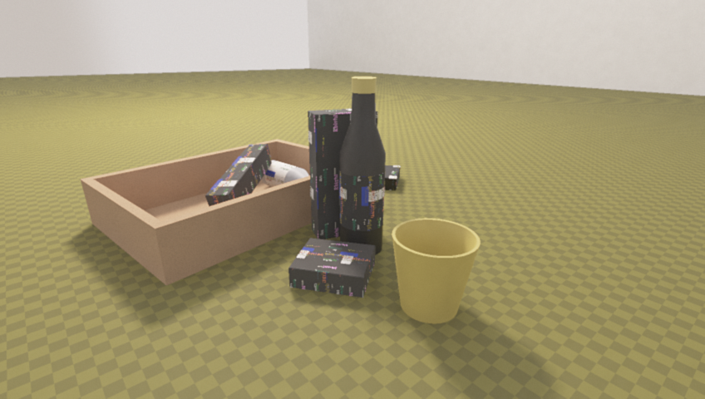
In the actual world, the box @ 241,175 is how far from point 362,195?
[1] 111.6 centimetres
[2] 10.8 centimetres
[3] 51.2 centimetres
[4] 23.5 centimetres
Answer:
[4] 23.5 centimetres
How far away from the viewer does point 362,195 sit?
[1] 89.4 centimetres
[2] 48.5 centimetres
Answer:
[2] 48.5 centimetres
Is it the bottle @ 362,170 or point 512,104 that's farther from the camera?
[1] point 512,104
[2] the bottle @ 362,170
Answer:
[1] point 512,104
